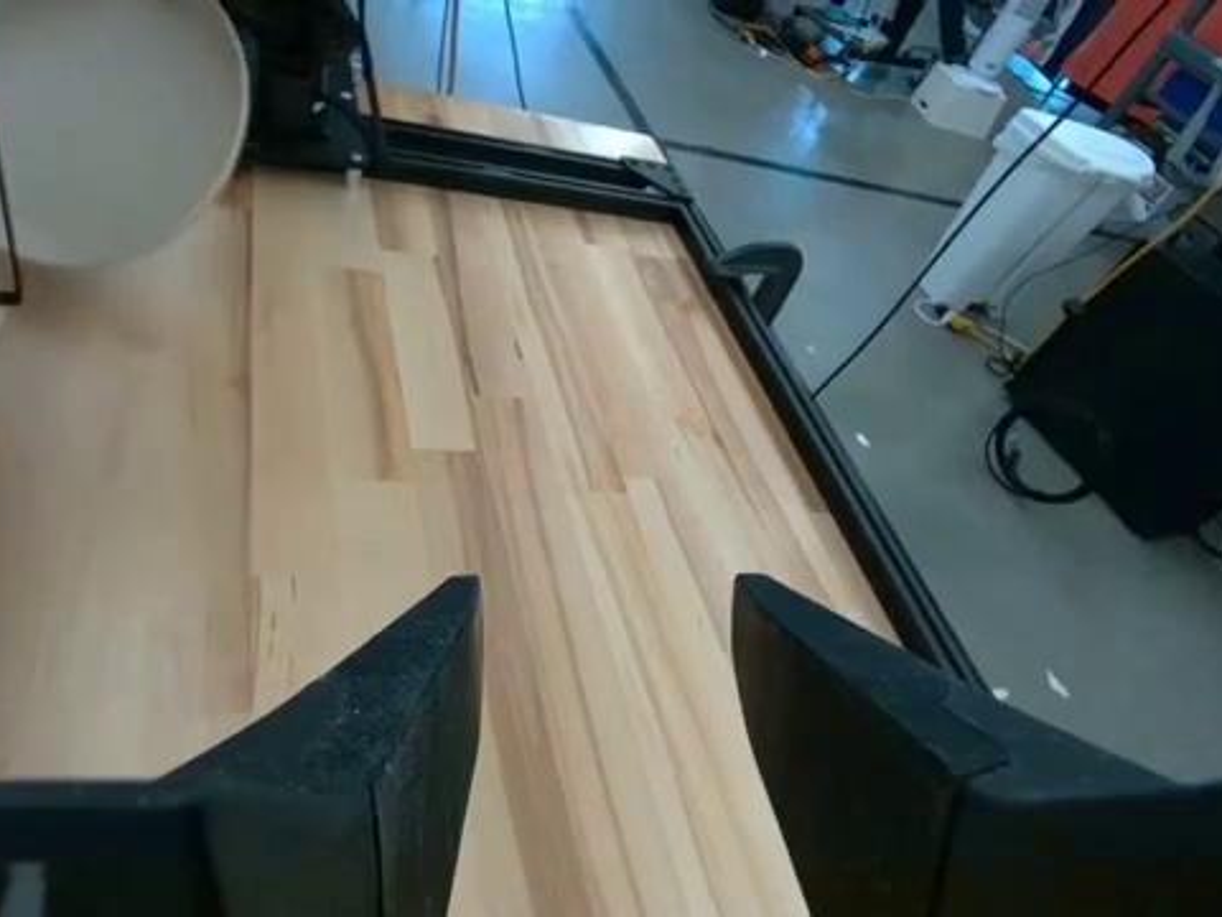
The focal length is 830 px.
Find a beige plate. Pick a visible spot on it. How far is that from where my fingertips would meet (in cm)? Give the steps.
Where the fingertips would meet: at (620, 604), depth ≈ 10.9 cm
Beige plate: at (118, 72), depth ≈ 45.3 cm
Ahead = object depth - fingertip depth = 45.3 - 10.9 = 34.4 cm
Right of the fingertips ≈ -24.5 cm
Down from the fingertips ≈ -23.5 cm
Distance = sqrt(ahead^2 + right^2 + down^2) = sqrt(34.4^2 + (-24.5)^2 + (-23.5)^2) = 48.3 cm
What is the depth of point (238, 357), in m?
0.51
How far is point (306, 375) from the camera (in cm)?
52.1
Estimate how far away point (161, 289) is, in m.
0.53
